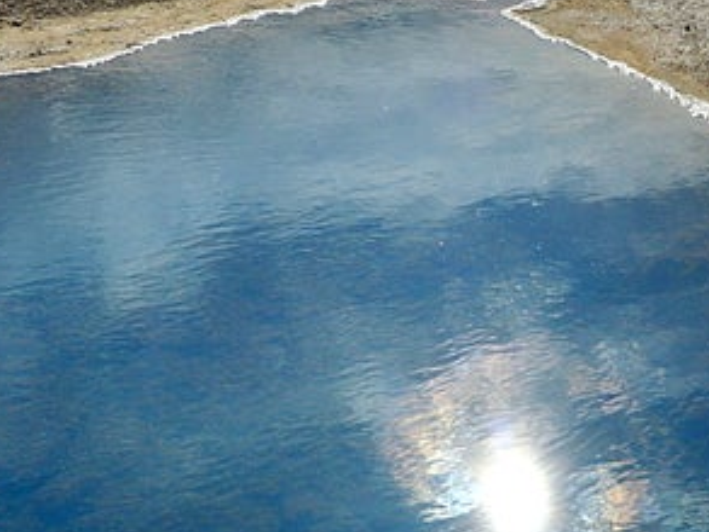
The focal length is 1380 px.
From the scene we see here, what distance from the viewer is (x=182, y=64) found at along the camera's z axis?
559 inches

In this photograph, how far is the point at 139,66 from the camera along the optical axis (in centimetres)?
1413

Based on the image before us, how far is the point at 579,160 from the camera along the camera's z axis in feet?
40.4

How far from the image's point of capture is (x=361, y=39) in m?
14.7

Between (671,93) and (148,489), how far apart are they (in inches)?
293

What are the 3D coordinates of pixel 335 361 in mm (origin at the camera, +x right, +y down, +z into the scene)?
(-125, 668, 9632)

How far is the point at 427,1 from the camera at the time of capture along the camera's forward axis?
15.7 meters

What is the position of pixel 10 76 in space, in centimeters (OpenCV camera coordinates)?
(-336, -186, 1392)

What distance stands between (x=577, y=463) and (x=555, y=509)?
1.56ft

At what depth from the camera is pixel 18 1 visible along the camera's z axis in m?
15.5

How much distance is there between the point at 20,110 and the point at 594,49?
5.89 m

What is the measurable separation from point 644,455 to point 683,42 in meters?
7.08

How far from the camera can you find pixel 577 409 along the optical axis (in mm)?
9167

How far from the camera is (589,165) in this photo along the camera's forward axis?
12.2 meters

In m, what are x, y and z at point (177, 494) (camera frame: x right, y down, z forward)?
(-1.07, 1.41, 8.54)

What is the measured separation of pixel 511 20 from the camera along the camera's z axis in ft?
50.0

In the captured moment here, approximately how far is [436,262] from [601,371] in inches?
70.3
